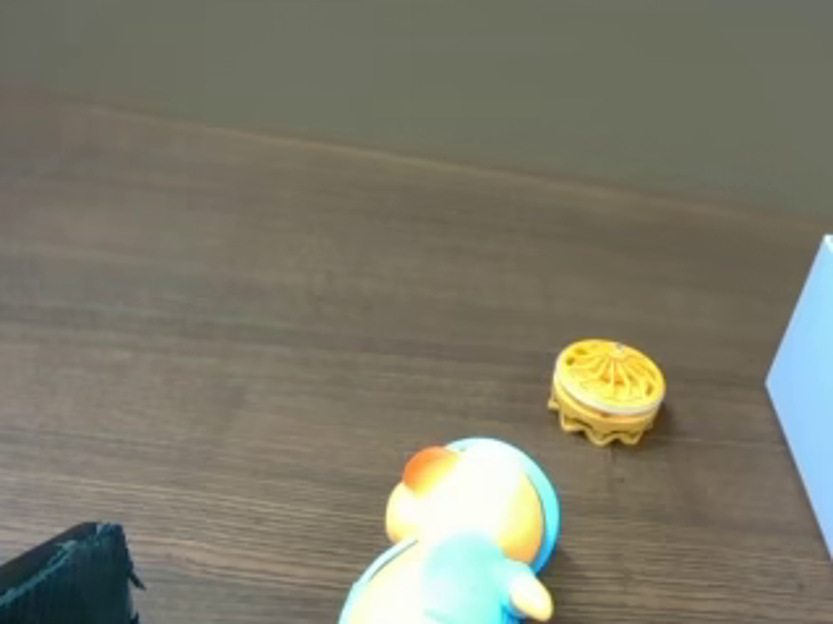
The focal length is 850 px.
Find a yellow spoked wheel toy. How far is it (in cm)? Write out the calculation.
Location: (607, 379)
Edge pixels: (558, 368), (654, 416)
Apparent span = sqrt((654 - 558)**2 + (416 - 368)**2) = 107 px
Physical span ~ 4.8 cm
Depth = focal length * physical span / apparent span = 850 * 4.8 / 107 = 38.1 cm
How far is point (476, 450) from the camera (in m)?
0.29
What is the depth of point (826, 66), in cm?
59.6
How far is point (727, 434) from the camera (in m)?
0.41
